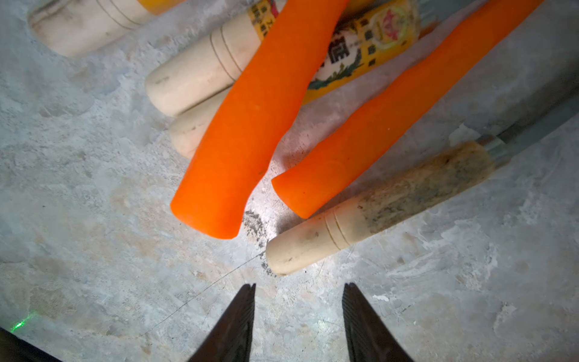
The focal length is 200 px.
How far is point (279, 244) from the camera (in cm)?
12.1
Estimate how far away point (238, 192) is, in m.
0.09
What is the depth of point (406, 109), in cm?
9.6
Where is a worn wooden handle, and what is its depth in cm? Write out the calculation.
Pixel: (385, 204)
Edges: (268, 263), (489, 154)
Size in pixels = sqrt((489 - 268)**2 + (263 - 154)**2) = 246 px
Real size ~ 12.4 cm
Distance from the camera = focal length * real size / size in pixels = 200 * 12.4 / 246 = 10.1 cm
